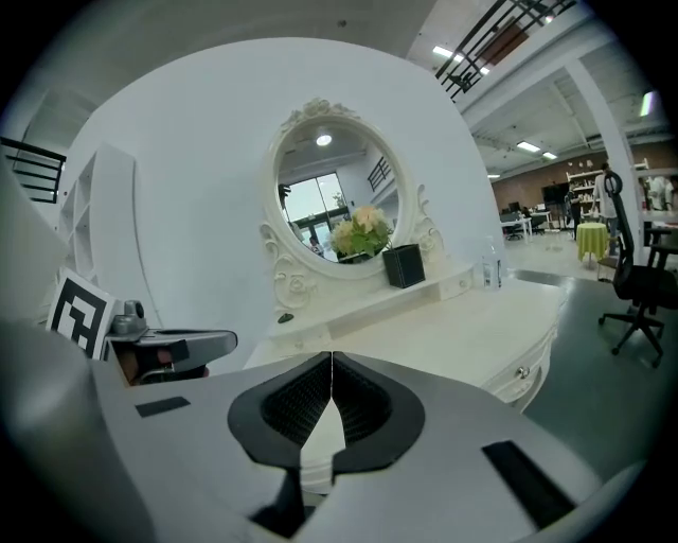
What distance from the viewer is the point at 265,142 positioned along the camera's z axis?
0.482 m

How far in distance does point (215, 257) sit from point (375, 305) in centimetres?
60.2

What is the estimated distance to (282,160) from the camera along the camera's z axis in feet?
1.615

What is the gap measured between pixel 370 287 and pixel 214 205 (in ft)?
2.186

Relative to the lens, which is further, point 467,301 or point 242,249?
point 242,249

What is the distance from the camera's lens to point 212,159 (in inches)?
18.36

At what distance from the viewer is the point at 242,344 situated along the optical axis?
571 mm

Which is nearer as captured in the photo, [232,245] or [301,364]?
[301,364]

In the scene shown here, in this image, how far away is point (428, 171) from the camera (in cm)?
54.5

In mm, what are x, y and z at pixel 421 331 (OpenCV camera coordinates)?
(216, 152, 376)

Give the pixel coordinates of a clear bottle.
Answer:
[492, 269]

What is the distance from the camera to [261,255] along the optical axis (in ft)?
1.800

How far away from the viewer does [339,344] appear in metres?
0.443

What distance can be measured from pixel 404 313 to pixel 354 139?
68.2 cm

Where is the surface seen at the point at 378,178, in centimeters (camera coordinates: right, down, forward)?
(16.0, -36.7, 56.4)

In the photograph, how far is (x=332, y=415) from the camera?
0.224m

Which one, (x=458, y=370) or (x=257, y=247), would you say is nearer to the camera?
(x=458, y=370)

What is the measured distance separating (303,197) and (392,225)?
34.3cm
